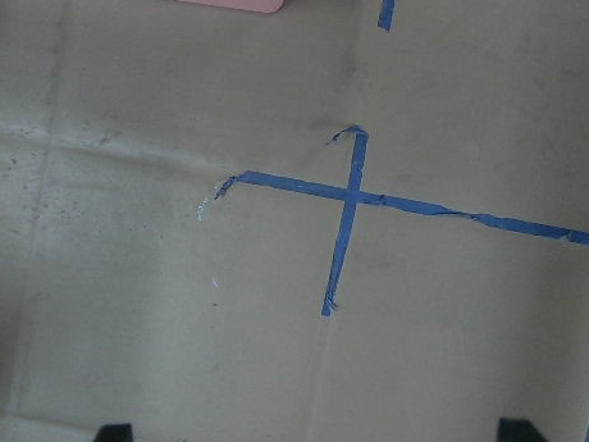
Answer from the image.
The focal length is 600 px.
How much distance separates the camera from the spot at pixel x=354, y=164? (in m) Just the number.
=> 0.486
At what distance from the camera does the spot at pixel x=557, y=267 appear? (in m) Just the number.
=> 0.497
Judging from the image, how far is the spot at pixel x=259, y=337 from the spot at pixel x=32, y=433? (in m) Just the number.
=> 0.212
